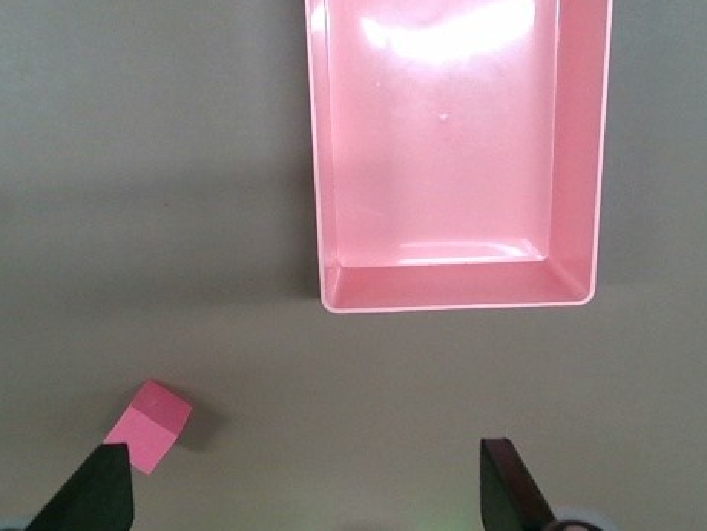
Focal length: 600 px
Q1. Point to the pink plastic tray, then give the depth in centimeters. (Use 'n/a' if it's out of view.)
A1. (x=588, y=108), 50.2 cm

